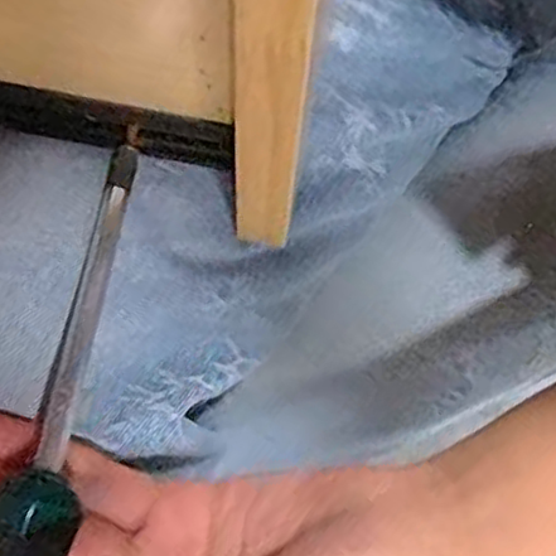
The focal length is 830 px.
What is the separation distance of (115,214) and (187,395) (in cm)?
6.2

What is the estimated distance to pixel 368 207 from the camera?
1.055 feet

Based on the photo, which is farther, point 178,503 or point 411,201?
point 411,201

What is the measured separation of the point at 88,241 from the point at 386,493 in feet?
0.365

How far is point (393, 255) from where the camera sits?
33.1 cm

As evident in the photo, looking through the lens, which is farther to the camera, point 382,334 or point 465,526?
point 382,334

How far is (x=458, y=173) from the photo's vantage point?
0.347 metres

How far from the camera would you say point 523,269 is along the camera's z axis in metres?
0.328

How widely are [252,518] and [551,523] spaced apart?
0.082 metres

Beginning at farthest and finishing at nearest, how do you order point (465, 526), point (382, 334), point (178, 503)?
point (382, 334) > point (178, 503) > point (465, 526)

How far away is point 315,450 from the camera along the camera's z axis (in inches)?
13.17

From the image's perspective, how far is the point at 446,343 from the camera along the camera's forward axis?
0.330 m

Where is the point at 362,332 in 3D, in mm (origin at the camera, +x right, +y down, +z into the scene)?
(33, 21, 324)

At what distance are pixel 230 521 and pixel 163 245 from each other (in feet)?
0.281

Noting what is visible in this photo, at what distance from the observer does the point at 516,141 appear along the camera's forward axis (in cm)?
34.7

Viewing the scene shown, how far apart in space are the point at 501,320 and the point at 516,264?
2.3 cm

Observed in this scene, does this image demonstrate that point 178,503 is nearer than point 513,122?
Yes

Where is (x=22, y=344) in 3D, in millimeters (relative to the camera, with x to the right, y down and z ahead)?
(-73, 19, 235)

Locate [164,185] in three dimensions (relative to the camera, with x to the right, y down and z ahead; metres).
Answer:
(-0.035, -0.028, 0.259)

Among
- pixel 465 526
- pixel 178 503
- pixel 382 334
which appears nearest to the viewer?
pixel 465 526

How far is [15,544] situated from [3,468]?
2.8 centimetres

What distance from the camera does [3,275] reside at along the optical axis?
234 millimetres

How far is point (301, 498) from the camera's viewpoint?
0.780 ft
